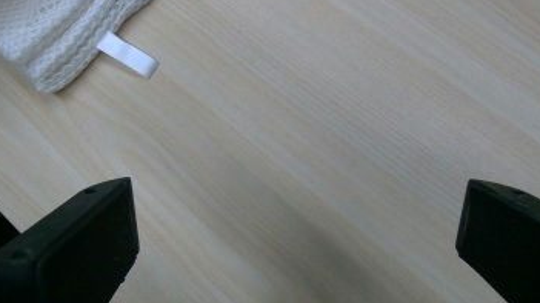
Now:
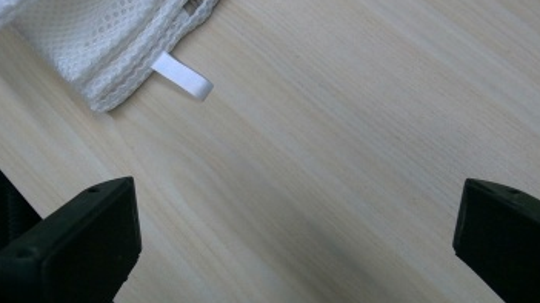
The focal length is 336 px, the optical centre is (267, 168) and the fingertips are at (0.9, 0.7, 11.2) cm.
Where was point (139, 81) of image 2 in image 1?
[85, 61]
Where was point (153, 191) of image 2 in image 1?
[103, 169]
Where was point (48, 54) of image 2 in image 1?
out of view
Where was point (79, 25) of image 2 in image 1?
[20, 6]
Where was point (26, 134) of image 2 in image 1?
out of view
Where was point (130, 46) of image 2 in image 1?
[73, 26]
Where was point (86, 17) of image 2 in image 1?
out of view
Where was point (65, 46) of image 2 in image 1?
[6, 27]
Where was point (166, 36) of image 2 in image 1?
[110, 15]
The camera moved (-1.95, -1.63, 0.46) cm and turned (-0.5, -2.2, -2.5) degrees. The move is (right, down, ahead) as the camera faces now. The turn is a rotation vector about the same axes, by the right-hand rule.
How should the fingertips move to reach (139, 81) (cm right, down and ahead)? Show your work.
Same point in image 1: (85, 61)
Lens distortion: small
Corrected for the turn = (85, 61) rotated by (0.5, 2.2, 2.5) degrees = (106, 52)
Shift in x = 106 − 139 = -33 px
Pixels from centre = 106 − 267 = -161 px
Depth = (focal length × move right − pixels from centre × move ahead) ÷ shift = (336 × (-1.95) − (-161) × 0.46) ÷ (-33) = (-655.2 − (-74.06)) ÷ (-33) = -581.14 ÷ (-33) = 17.6 cm
Right of the camera = (x − centre x) × depth ÷ focal length = (139 − 267) × 17.6 ÷ 336 = -6.7 cm
Down from the camera = (y − centre y) × depth ÷ focal length = (81 − 168) × 17.6 ÷ 336 = -4.6 cm
Offset = (right, down, depth) − fingertips = (-6.7, -4.6, 17.6) − (0.9, 0.7, 11.2) = (-7.6, -5.3, 6.4) cm
Is that point where the fingertips would close? no
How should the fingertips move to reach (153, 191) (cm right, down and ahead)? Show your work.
Same point in image 1: (103, 169)
Lens distortion: small
Corrected for the turn = (103, 169) rotated by (0.5, 2.2, 2.5) degrees = (119, 159)
Shift in x = 119 − 153 = -34 px
Pixels from centre = 119 − 267 = -148 px
Depth = (focal length × move right − pixels from centre × move ahead) ÷ shift = (336 × (-1.95) − (-148) × 0.46) ÷ (-34) = (-655.2 − (-68.08)) ÷ (-34) = -587.12 ÷ (-34) = 17.3 cm
Right of the camera = (x − centre x) × depth ÷ focal length = (153 − 267) × 17.3 ÷ 336 = -5.9 cm
Down from the camera = (y − centre y) × depth ÷ focal length = (191 − 168) × 17.3 ÷ 336 = 1.2 cm
Offset = (right, down, depth) − fingertips = (-5.9, 1.2, 17.3) − (0.9, 0.7, 11.2) = (-6.8, 0.5, 6.1) cm
Is that point where the fingertips would close? no
